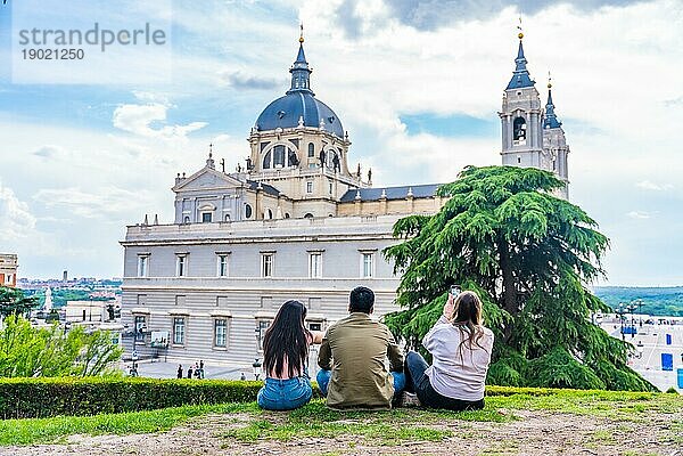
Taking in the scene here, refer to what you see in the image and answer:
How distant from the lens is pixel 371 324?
273 inches

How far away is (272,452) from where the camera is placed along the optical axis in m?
5.33

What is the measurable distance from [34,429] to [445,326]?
413cm

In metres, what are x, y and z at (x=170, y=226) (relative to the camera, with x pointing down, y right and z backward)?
(-0.10, -9.88, -39.22)

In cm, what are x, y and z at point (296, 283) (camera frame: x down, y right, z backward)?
(281, -229, -3462)

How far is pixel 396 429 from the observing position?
6.02 meters

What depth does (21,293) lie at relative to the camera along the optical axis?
151 feet

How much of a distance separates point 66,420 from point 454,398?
13.6 feet

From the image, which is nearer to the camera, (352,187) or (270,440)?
(270,440)

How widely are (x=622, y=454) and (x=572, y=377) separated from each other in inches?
362

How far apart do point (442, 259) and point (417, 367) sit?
9.05 metres

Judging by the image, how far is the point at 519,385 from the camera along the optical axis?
13773 millimetres

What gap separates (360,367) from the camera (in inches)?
265

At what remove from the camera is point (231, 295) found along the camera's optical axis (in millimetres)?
36406

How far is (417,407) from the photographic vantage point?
7141mm

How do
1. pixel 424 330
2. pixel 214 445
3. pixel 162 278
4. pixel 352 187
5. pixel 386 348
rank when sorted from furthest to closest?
pixel 352 187
pixel 162 278
pixel 424 330
pixel 386 348
pixel 214 445

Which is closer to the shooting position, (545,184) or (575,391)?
(575,391)

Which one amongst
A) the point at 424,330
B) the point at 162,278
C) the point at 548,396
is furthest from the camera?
the point at 162,278

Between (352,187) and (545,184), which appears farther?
(352,187)

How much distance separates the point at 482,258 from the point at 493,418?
9338mm

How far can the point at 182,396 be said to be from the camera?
1067cm

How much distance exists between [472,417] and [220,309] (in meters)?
31.0

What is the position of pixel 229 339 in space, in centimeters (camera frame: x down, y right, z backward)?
(589, -595, -3606)
